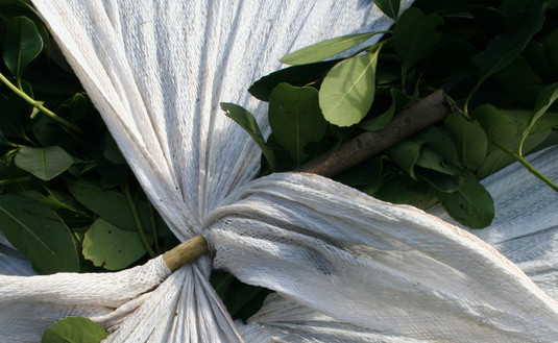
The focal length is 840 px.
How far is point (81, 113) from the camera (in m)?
0.60
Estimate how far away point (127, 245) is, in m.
0.59
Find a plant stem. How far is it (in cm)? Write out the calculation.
Pixel: (138, 222)
Opposite edges: (125, 186), (151, 258)
Size in pixels = sqrt((151 - 125)**2 + (258 - 186)**2) = 77 px
Physical size ~ 5.4 cm
Distance = focal length * physical size / size in pixels = 840 * 5.4 / 77 = 58.9 cm
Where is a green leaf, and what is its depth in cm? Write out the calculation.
Pixel: (325, 49)
Opposite edges: (282, 62), (381, 32)
Size in pixels = sqrt((381 - 282)**2 + (62 - 32)**2) = 103 px
Physical size ~ 7.2 cm
Distance = focal length * physical size / size in pixels = 840 * 7.2 / 103 = 58.7 cm
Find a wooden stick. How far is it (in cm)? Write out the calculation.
Pixel: (342, 161)
Opposite edges: (165, 261), (444, 100)
Size in pixels = sqrt((444 - 165)**2 + (261 - 100)**2) = 322 px
Physical size ~ 21.7 cm
Distance = focal length * physical size / size in pixels = 840 * 21.7 / 322 = 56.6 cm
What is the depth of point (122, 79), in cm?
58.5
